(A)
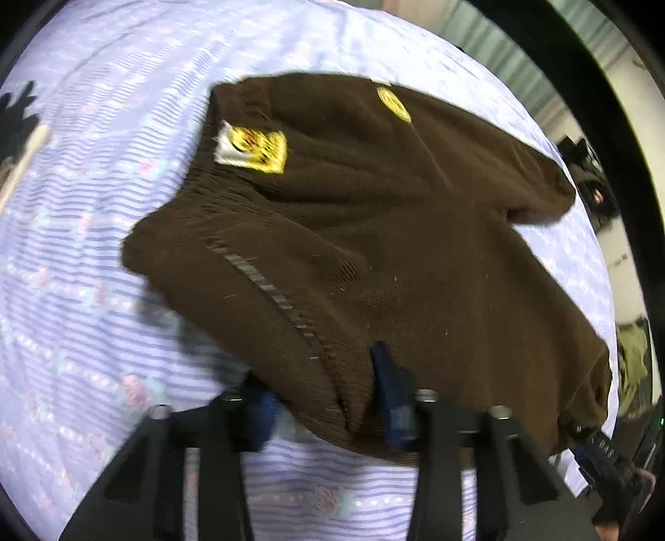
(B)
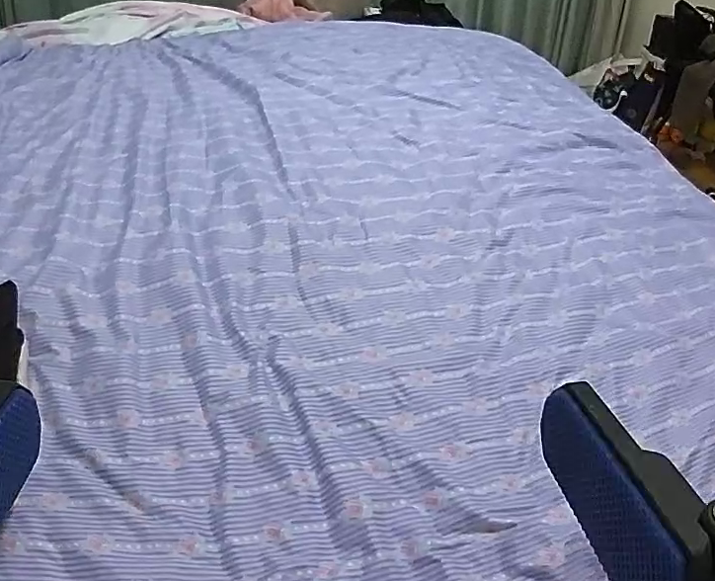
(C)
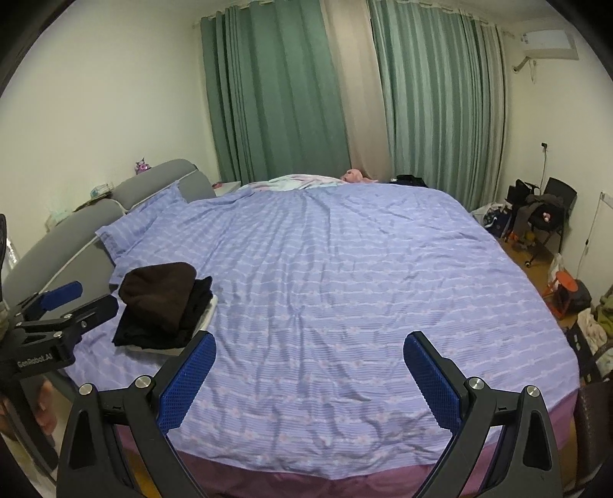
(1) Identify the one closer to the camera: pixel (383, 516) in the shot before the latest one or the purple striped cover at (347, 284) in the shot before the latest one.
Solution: pixel (383, 516) in the shot before the latest one
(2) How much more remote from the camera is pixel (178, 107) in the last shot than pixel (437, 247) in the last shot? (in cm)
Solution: 75.1
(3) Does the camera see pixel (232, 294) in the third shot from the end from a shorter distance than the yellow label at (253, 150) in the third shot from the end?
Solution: Yes.
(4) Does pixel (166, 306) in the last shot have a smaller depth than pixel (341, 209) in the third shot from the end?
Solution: No.
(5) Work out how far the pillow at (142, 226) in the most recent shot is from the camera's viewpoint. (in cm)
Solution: 102.2
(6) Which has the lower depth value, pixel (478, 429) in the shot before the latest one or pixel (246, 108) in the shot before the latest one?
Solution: pixel (478, 429) in the shot before the latest one
